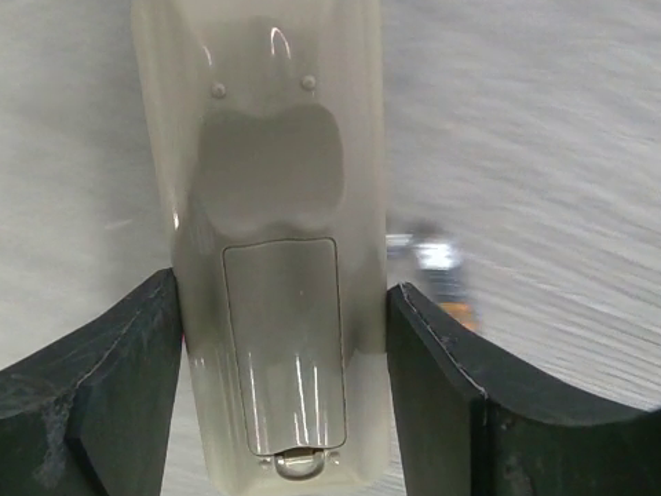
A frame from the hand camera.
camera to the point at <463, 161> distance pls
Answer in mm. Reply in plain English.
The point at <463, 161> sits about 185 mm away.
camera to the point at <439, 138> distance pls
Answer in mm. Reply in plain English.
The point at <439, 138> sits about 181 mm away.
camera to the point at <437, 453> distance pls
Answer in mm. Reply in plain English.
The point at <437, 453> sits about 101 mm away.
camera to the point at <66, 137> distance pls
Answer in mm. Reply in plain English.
The point at <66, 137> sits about 158 mm away.
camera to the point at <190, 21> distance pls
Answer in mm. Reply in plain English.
The point at <190, 21> sits about 110 mm away.
